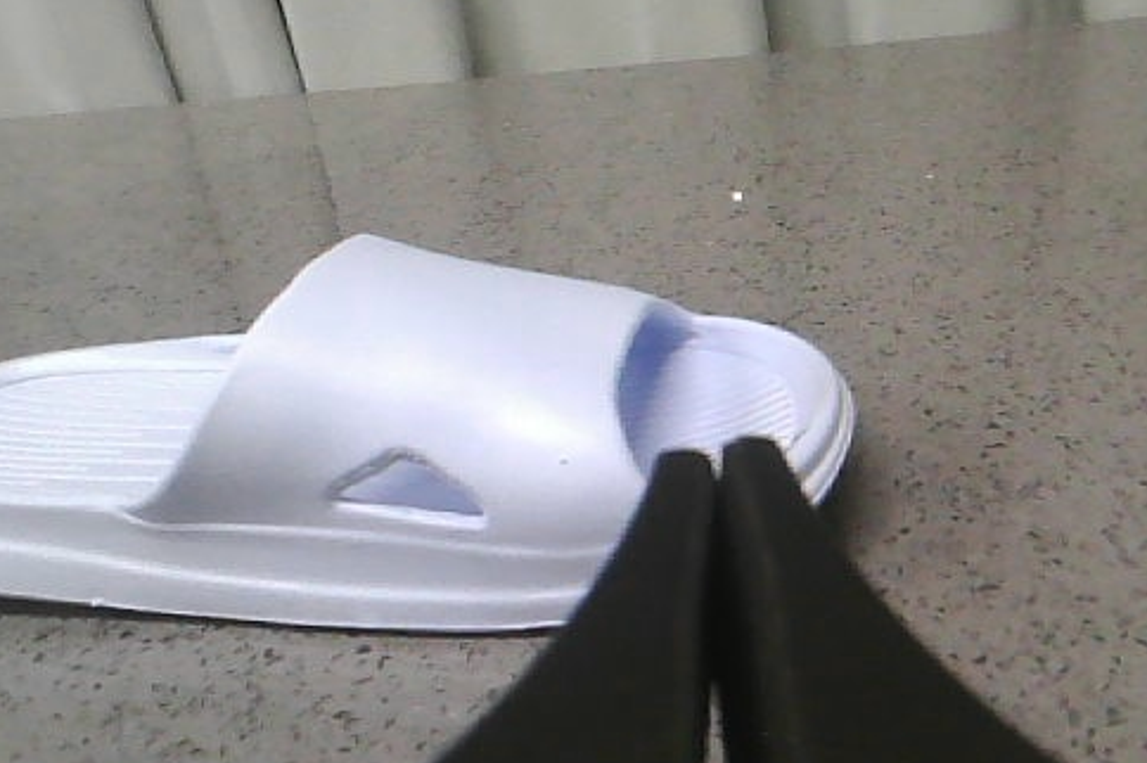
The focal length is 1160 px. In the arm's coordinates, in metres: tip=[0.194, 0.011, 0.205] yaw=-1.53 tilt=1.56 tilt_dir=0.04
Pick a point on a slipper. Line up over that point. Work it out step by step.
Slipper: pixel (404, 430)
Spot straight below the gripper: below the picture
Error right in the picture ≈ -0.068 m
Error up in the picture ≈ 0.104 m
Picture right, in the arm's axes = (cos(yaw), sin(yaw)) = (cos(-1.53), sin(-1.53)) = (0.041, -0.999)
Picture up, in the arm's axes = (-sin(yaw), cos(yaw)) = (0.999, 0.041)
Move = error right · picture right + error up · picture up = -0.068 · (0.041, -0.999) + 0.104 · (0.999, 0.041) = (0.101, 0.072) m
Target = tip + move = (0.194, 0.011) + (0.101, 0.072) = (0.295, 0.083) m
Length of the move = √(0.101² + 0.072²) = 0.124 m
Lined up before the move (within 0.02 m)? 0.124 ≥ 0.02, so no
